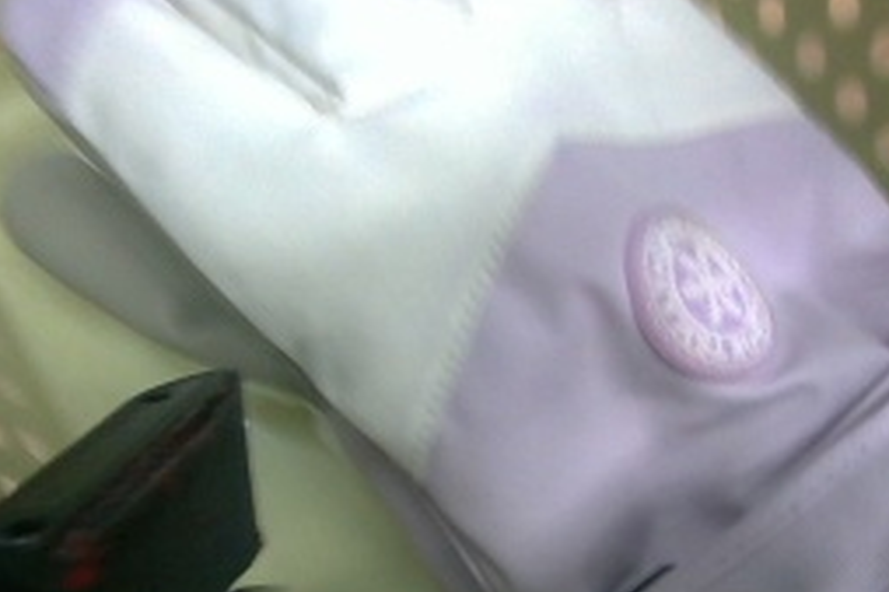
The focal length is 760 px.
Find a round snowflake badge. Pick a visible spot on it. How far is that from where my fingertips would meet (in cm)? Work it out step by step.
Where the fingertips would meet: at (576, 436), depth ≈ 11.4 cm
Round snowflake badge: at (705, 317), depth ≈ 11.7 cm
Forward = object depth - fingertip depth = 11.7 - 11.4 = 0.3 cm
Right of the fingertips ≈ 2.0 cm
Down from the fingertips ≈ -1.8 cm
Straight-line distance = sqrt(forward^2 + right^2 + down^2) = sqrt(0.3^2 + 2.0^2 + (-1.8)^2) = 2.7 cm
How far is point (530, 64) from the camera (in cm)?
12.8
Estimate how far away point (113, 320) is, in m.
0.185
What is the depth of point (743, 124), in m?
0.137
